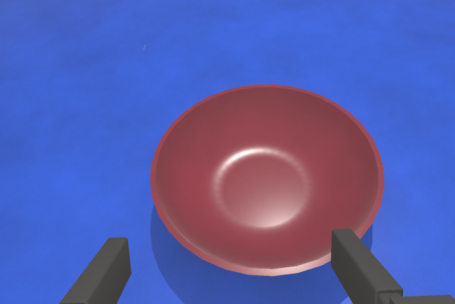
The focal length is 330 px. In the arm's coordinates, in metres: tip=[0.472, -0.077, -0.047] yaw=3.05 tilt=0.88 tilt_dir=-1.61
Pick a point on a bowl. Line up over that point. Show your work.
Bowl: at (266, 178)
Spot straight below the gripper: (234, 269)
Offset right in the image ≈ 0.023 m
Offset up in the image ≈ 0.069 m
Image right, in the arm's axes = (cos(yaw), sin(yaw)) = (cos(3.05), sin(3.05)) = (-0.996, 0.091)
Image up, in the arm's axes = (-sin(yaw), cos(yaw)) = (-0.091, -0.996)
Move = offset right × image right + offset up × image up = 0.023 × (-0.996, 0.091) + 0.069 × (-0.091, -0.996) = (-0.029, -0.067) m
Goal = tip + move = (0.472, -0.077) + (-0.029, -0.067) = (0.443, -0.144) m
Length of the move = √((-0.029)² + (-0.067)²) = 0.073 m
Lined up before moving (within 0.02 m)? 0.073 ≥ 0.02, so no
